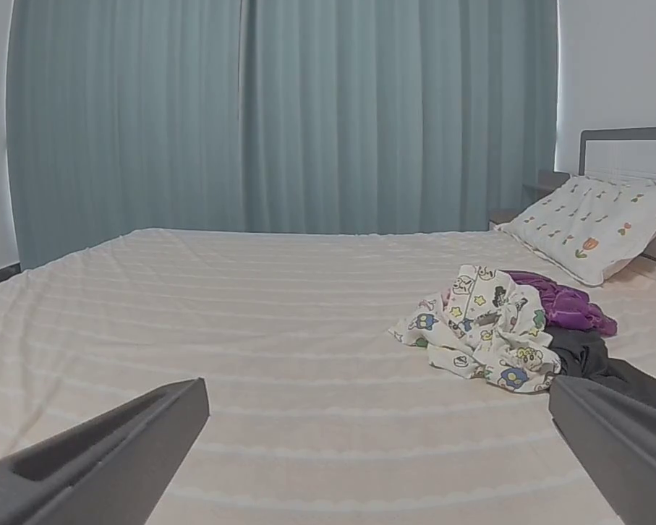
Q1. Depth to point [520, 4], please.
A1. 1.47 m.

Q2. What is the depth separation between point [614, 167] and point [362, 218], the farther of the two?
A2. 0.77 m.

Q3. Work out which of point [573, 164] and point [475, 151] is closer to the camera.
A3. Point [573, 164].

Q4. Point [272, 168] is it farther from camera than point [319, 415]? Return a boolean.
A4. True

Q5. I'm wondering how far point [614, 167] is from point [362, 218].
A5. 1.19 m.

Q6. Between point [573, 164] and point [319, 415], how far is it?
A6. 1.65 m.

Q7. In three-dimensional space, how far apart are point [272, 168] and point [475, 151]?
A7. 1.05 m.

